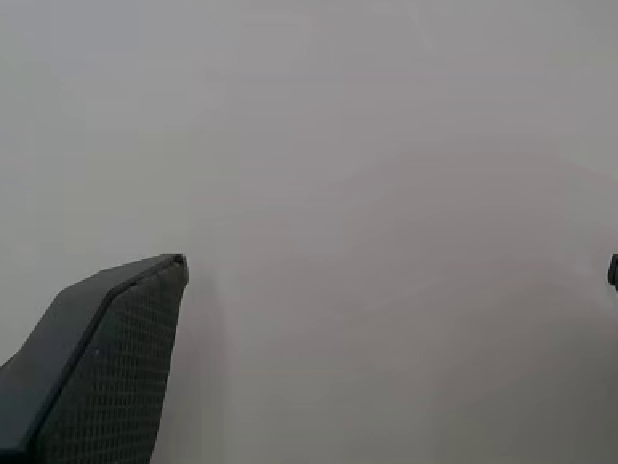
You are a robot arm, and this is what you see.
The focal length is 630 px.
lens-to-surface at (466, 402) distance: 10 centimetres
line length the surface at (466, 402) to the surface at (220, 436): 4 centimetres
est. distance the surface at (581, 380) to the surface at (418, 258): 3 centimetres
the surface at (337, 362) / the surface at (460, 317) distance: 2 centimetres
the surface at (581, 380) depth value: 9 centimetres
